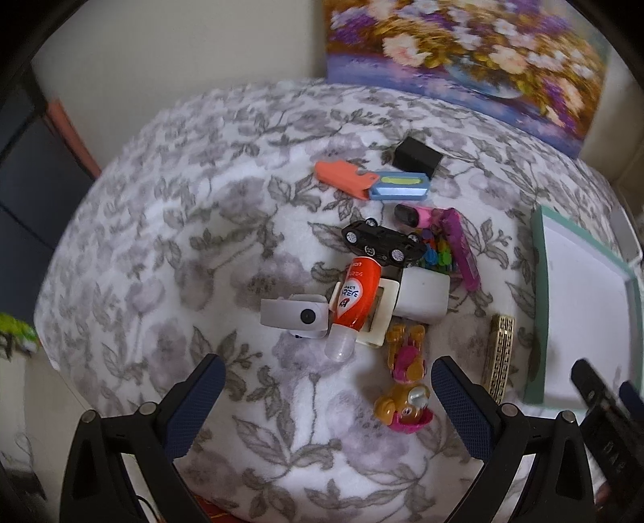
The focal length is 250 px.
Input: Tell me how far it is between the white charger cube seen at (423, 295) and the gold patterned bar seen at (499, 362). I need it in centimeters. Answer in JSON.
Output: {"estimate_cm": 9.3}
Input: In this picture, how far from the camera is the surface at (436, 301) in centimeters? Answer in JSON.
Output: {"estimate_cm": 18.0}
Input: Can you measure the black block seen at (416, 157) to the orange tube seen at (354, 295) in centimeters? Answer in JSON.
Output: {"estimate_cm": 18.8}
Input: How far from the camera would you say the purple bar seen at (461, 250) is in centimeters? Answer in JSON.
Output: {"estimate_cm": 18.4}
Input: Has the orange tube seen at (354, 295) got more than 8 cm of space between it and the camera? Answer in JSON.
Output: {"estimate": true}
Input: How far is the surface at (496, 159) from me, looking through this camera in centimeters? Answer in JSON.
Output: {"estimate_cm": 27.4}
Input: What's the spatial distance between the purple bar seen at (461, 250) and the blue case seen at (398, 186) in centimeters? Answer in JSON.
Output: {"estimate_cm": 9.8}
